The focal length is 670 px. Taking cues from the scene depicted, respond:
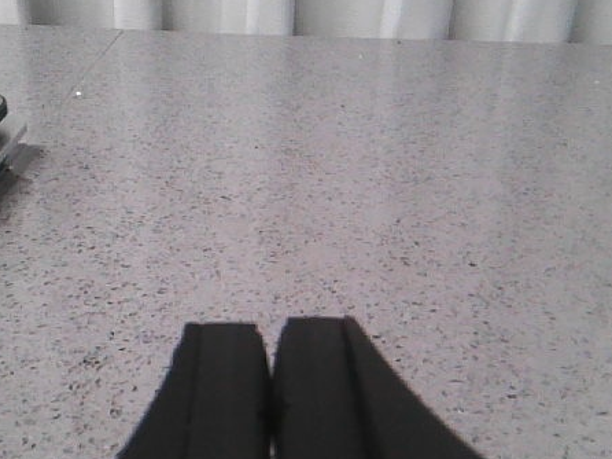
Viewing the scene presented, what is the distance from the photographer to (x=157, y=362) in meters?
0.24

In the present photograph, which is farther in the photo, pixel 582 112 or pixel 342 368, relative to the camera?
pixel 582 112

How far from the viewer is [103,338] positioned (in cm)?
24.9

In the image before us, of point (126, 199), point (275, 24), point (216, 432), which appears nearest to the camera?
point (216, 432)

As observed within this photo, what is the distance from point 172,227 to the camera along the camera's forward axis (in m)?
0.32

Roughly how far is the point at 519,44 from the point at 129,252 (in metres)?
0.51

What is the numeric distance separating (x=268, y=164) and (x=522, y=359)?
189mm

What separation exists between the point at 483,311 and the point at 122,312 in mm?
144

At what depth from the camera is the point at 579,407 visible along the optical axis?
23.8 centimetres

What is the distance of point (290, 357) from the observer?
0.10 m

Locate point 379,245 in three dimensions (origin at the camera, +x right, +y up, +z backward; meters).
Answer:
(0.034, -0.007, -0.321)

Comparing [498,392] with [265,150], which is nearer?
[498,392]

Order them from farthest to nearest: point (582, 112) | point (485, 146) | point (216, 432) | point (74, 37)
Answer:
point (74, 37), point (582, 112), point (485, 146), point (216, 432)

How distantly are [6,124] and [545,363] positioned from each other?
29.4 cm

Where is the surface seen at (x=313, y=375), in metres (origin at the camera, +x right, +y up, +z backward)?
(0.001, -0.020, -0.095)

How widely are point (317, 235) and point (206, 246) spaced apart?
0.177 feet

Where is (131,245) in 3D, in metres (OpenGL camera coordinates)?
(-0.080, -0.007, -0.306)

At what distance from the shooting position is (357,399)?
0.09 meters

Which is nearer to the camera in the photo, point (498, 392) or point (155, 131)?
point (498, 392)

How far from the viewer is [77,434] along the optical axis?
0.686 feet

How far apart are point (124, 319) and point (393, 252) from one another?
126 mm

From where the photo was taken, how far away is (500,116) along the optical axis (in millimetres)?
490

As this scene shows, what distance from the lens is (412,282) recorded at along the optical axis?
0.30 meters
